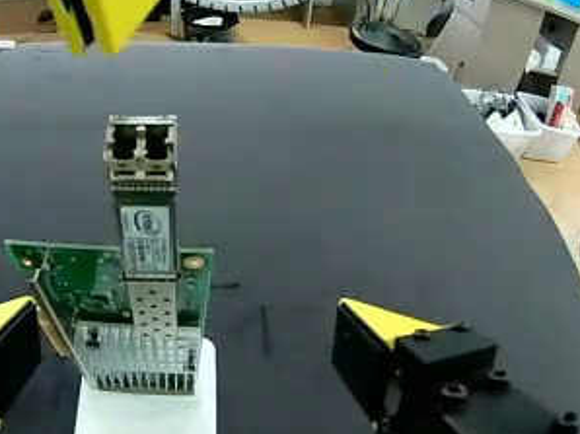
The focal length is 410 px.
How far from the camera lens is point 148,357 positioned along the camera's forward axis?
6.79 inches

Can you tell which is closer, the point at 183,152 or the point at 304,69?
the point at 183,152

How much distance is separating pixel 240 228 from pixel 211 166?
7.5 centimetres

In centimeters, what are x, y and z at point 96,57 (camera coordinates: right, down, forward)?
(-24.3, -20.3, 45.1)

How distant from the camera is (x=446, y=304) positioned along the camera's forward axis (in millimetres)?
310

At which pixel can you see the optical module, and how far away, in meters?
(141, 205), 0.105 meters

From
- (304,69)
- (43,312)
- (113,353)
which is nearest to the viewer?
(43,312)

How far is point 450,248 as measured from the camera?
35.0 centimetres

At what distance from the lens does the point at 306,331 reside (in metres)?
0.274

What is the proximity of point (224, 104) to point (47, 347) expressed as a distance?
30.7cm

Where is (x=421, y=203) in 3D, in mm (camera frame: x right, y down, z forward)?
(127, -10, 381)

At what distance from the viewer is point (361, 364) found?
0.338 ft

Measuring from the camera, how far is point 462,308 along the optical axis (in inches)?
12.21

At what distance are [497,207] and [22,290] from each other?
441 millimetres

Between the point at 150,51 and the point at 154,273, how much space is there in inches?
17.49

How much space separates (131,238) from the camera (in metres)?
0.112

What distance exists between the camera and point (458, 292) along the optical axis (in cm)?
31.9

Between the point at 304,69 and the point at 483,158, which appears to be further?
the point at 304,69
